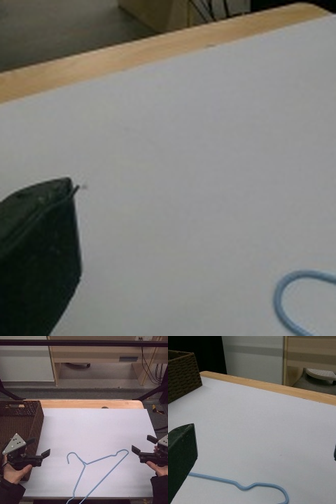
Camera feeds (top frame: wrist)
### 22 in: is the spot at pixel (296, 222) farther than that from the camera?
nope

### Give me the range from the camera to the spot at pixel (171, 174). Reply in plain English.
Relative to the camera, the spot at pixel (171, 174) sits at a depth of 14.3 in.

### checking depth order, the spot at pixel (106, 161) or the spot at pixel (206, 332) nearer the camera? Reply in plain English.
Looking at the spot at pixel (106, 161) and the spot at pixel (206, 332), what sits nearer the lens is the spot at pixel (206, 332).

